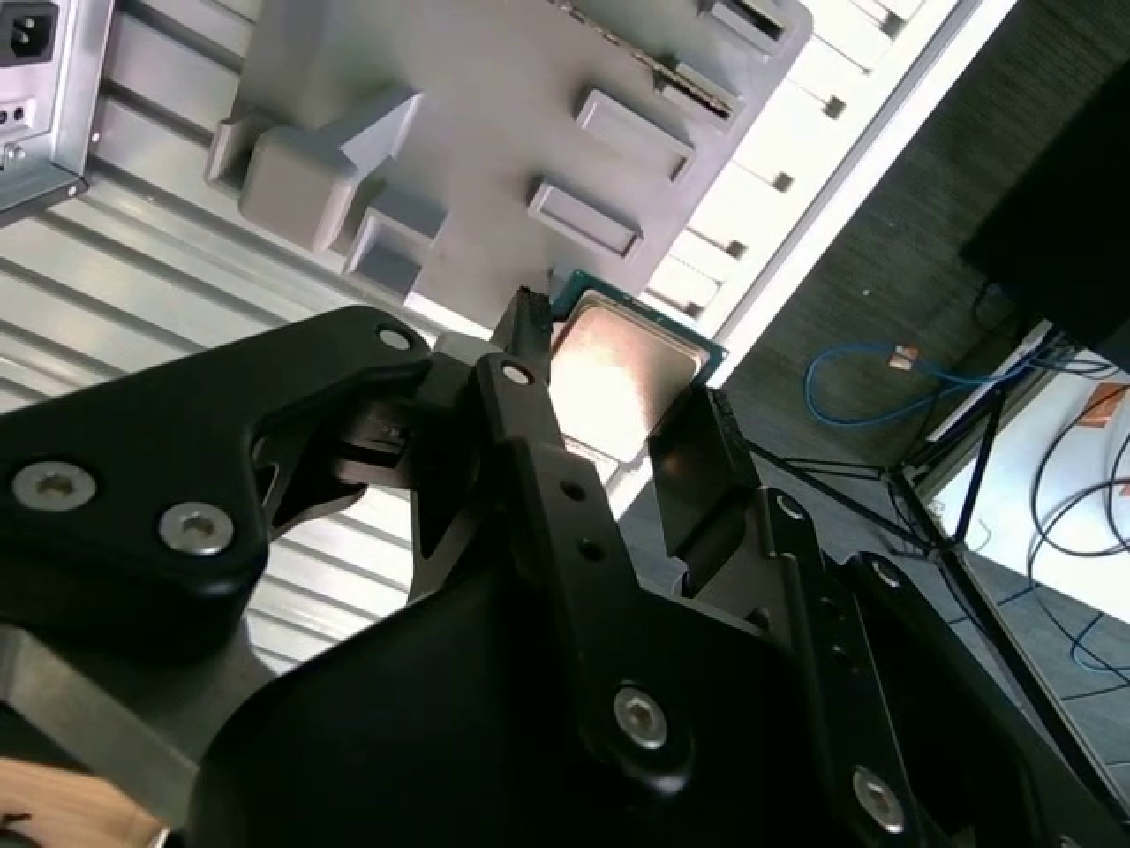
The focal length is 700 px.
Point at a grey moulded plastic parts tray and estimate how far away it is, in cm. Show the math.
Position in the image: (468, 149)
Edges: (209, 163), (726, 163)
Size in pixels = 726 - 209 = 517 px
Real size ≈ 23.7 cm
Depth = focal length * real size / size in pixels = 700 * 23.7 / 517 = 32.1 cm
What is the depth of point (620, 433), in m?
0.15
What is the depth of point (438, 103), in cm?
32.5
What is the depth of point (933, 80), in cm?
32.4
